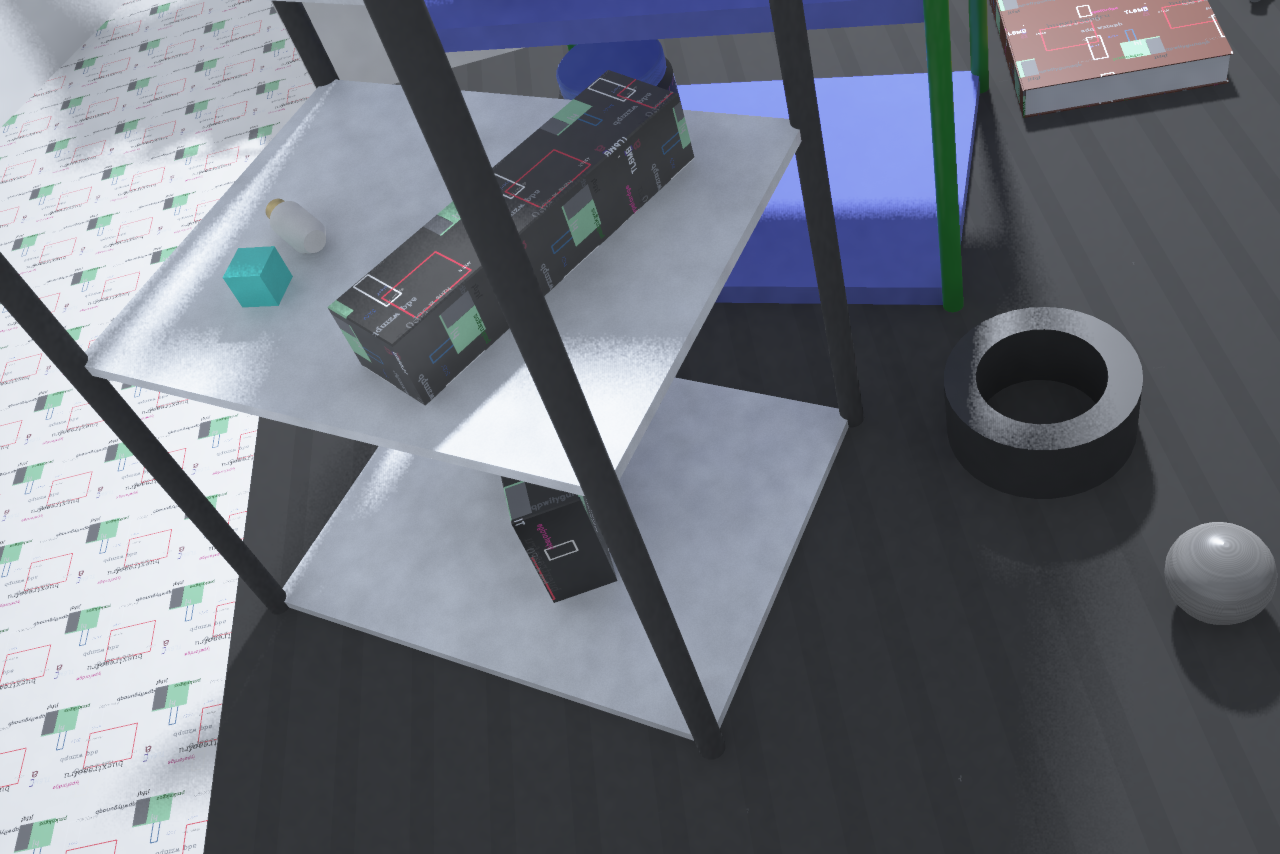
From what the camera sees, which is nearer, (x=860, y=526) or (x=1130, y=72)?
(x=860, y=526)

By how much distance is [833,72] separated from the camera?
1.063 meters

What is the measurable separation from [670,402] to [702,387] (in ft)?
0.081

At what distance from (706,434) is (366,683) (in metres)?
0.272

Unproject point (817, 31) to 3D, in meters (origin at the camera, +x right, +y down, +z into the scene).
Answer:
(0.159, -0.354, 1.107)

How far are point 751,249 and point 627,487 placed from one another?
0.221m

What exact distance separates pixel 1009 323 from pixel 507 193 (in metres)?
0.353

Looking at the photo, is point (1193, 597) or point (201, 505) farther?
point (201, 505)

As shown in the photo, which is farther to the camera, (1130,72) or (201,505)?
(1130,72)

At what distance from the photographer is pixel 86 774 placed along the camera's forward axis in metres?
1.682

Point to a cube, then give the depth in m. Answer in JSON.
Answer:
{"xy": [258, 276], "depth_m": 0.626}

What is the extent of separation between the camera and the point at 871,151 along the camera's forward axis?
960mm

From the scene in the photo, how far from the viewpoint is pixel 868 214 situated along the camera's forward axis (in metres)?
0.915

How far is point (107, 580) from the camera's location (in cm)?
190.1

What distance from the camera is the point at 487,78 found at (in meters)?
1.184

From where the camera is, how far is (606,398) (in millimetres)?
546

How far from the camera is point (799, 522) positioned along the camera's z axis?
767 millimetres

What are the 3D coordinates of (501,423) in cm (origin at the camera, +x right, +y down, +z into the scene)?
(-6.2, -0.2, 55.1)

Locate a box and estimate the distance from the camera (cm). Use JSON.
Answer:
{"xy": [555, 219], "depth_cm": 58.1}
